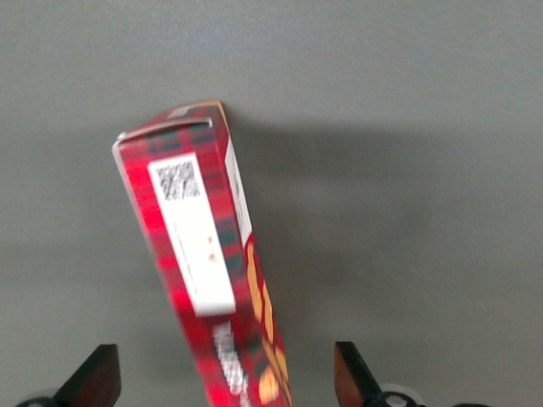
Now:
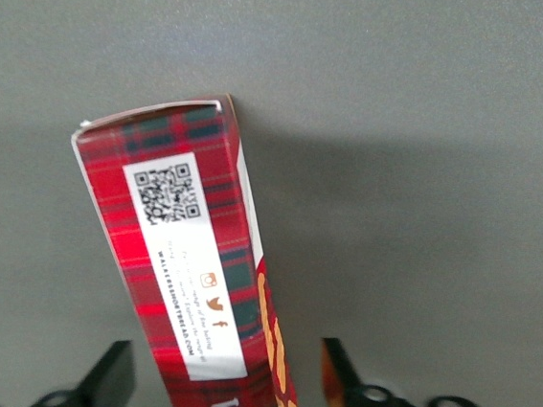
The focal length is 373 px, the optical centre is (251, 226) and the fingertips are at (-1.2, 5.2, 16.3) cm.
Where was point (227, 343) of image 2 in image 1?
[222, 285]
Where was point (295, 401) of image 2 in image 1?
[283, 349]
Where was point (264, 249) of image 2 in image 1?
[254, 224]
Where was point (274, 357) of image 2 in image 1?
[262, 311]
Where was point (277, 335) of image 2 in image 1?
[265, 295]
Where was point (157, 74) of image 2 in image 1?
[163, 86]
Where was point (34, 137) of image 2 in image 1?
[63, 137]
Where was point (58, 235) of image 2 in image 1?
[86, 217]
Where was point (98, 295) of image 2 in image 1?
[117, 264]
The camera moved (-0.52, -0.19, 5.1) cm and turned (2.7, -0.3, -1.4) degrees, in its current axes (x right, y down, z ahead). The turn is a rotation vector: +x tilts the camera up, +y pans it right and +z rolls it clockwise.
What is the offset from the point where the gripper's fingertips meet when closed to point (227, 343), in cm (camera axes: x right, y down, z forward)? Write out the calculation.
Match in image 1: (222, 285)
Lens distortion: small
Corrected for the turn = (222, 285) rotated by (-2.7, 0.3, 1.4) degrees = (222, 302)
Disparity in y = 302 - 343 = -41 px
Pixels from centre = 302 - 226 = 76 px
Depth = (focal length × move down - pixels from centre × move ahead) / disparity = (373 × (-0.19) - 76 × 5.1) / (-41) = (-70.87 - 387.6) / (-41) = -458.47 / (-41) = 11.2 cm
Right of the camera = (x - centre x) × depth / focal length = (227 - 251) × 11.2 / 373 = -0.7 cm
Down from the camera = (y - centre y) × depth / focal length = (343 - 226) × 11.2 / 373 = 3.5 cm
From the fingertips = (right, down, depth) - fingertips = (-0.7, 3.5, 11.2) - (-1.2, 5.2, 16.3) = (0.5, -1.7, -5.1) cm
Is that point where the fingertips would close? no
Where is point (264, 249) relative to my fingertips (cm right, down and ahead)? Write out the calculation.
Match in image 1: (254, 224)
Lens distortion: small
Corrected for the turn = (254, 224) rotated by (-2.7, 0.3, 1.4) degrees = (256, 242)
Disparity in x = 256 - 264 = -8 px, too small to triangulate
Depth by eye ≈ 21.7 cm
Right of the camera = (x - centre x) × depth / focal length = (264 - 251) × 21.7 / 373 = 0.8 cm
Down from the camera = (y - centre y) × depth / focal length = (249 - 226) × 21.7 / 373 = 1.3 cm
From the fingertips = (right, down, depth) - fingertips = (0.8, 1.3, 21.7) - (-1.2, 5.2, 16.3) = (2.0, -3.9, 5.4) cm
Is that point where the fingertips would close? no
